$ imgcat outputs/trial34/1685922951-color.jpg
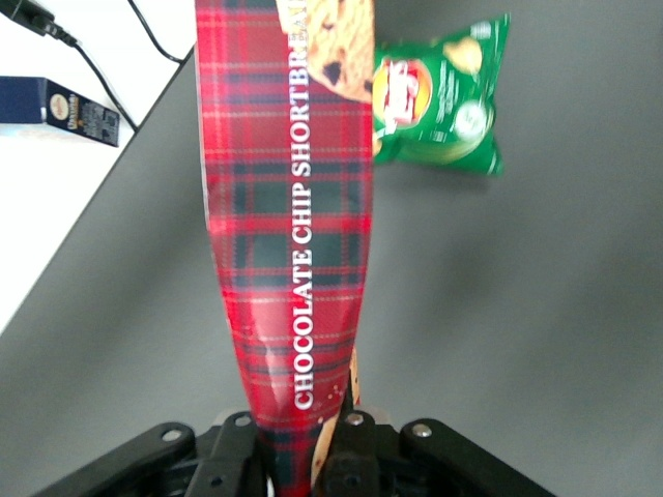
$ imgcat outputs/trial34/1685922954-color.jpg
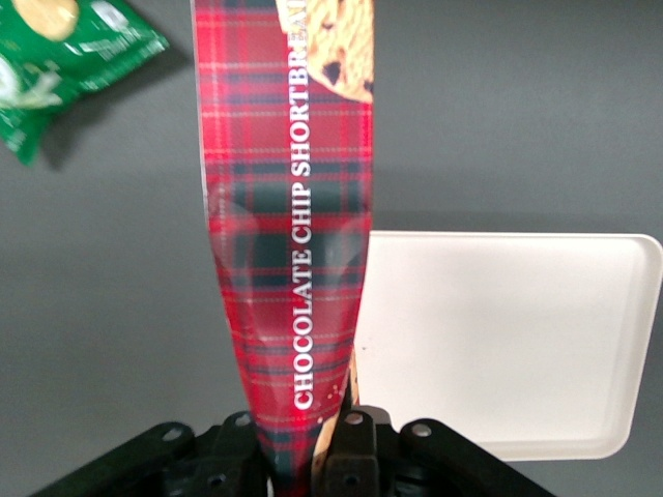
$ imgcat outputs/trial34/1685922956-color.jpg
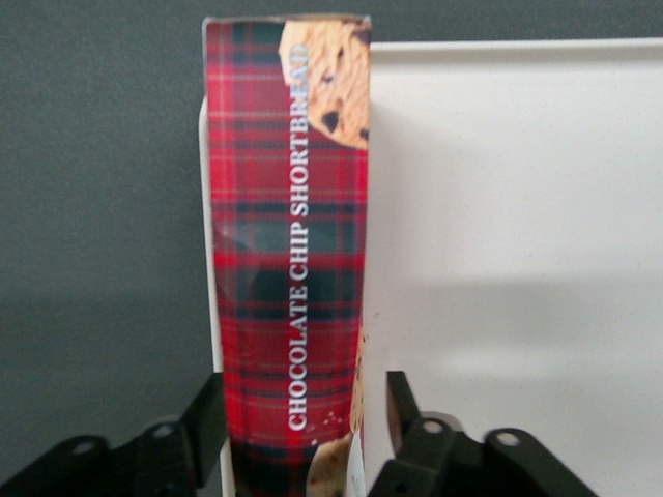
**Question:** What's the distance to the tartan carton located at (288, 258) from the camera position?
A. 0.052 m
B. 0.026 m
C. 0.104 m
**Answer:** C

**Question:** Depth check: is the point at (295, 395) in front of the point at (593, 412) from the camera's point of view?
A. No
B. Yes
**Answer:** B

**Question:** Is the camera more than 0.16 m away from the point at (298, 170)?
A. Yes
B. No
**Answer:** B

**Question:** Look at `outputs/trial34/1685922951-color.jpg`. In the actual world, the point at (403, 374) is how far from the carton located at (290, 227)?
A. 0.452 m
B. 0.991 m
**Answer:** A

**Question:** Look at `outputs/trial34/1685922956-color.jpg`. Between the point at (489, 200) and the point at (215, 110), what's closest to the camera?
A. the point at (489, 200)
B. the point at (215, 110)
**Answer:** B

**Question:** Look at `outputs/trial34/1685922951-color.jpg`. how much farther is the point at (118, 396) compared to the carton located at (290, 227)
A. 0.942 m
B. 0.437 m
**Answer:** B

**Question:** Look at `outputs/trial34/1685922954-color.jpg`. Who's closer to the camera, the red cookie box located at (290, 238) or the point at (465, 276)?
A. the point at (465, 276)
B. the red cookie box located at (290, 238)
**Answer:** B

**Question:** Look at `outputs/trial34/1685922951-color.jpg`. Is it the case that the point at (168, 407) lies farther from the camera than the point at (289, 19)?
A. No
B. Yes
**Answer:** B

